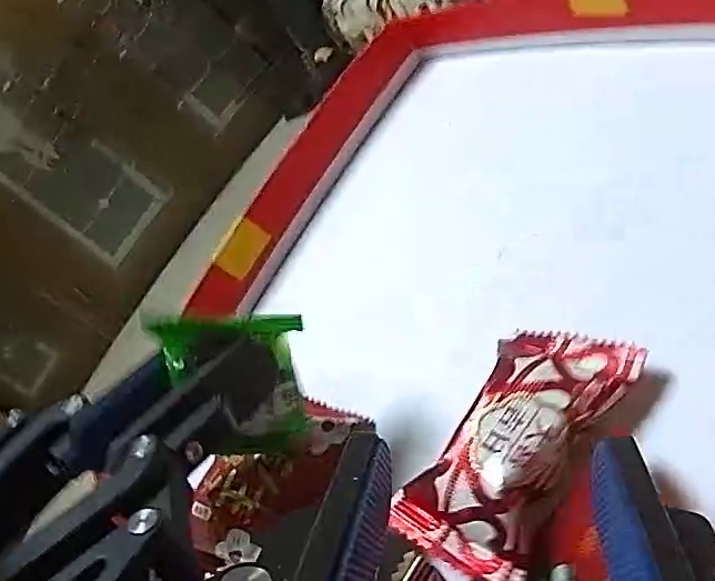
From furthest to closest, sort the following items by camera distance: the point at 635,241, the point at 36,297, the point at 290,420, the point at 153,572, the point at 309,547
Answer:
the point at 36,297
the point at 290,420
the point at 635,241
the point at 153,572
the point at 309,547

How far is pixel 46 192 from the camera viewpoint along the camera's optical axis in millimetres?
2740

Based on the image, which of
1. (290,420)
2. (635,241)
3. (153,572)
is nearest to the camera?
(153,572)

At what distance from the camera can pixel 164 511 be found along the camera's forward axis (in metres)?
0.131

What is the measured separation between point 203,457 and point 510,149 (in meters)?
0.157

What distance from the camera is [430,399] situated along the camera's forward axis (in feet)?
0.682

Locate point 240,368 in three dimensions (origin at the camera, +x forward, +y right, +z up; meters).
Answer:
(0.180, -0.031, -0.020)

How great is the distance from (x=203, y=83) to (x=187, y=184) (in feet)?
1.479

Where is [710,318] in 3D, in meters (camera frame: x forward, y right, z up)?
(0.154, 0.087, -0.007)

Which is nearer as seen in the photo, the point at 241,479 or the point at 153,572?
the point at 153,572

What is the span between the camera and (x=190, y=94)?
9.427 ft

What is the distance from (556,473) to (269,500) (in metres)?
0.094

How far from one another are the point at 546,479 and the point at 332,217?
0.186 meters

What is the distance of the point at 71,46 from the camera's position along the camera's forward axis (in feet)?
8.538

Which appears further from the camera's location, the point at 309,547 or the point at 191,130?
the point at 191,130

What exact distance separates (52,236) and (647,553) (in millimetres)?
3074

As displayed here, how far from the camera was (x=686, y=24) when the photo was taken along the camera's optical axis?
0.672 ft

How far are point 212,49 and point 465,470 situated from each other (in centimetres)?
299.1

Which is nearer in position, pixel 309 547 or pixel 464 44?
pixel 309 547

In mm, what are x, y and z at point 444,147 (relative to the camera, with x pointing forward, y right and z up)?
(276, 35, 59)

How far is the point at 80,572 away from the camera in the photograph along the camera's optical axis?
0.117 meters

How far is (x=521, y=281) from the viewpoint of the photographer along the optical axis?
20.7 centimetres

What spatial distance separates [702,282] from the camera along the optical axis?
6.34 inches
